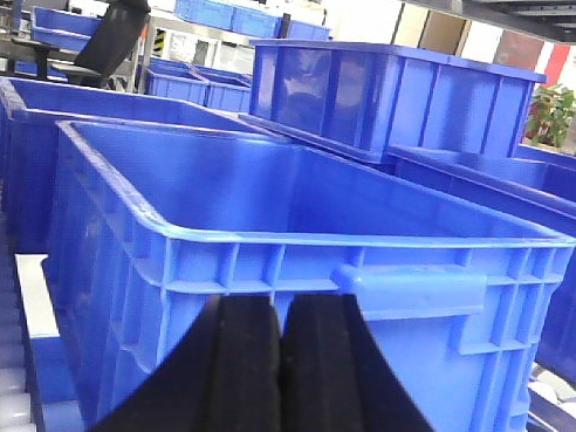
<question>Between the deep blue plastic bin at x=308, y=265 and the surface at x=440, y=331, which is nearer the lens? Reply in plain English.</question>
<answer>That's the deep blue plastic bin at x=308, y=265.</answer>
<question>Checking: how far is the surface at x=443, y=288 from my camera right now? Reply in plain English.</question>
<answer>Maybe 13.7 in.</answer>
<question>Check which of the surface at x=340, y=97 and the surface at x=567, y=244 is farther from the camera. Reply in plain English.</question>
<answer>The surface at x=340, y=97 is the more distant one.</answer>
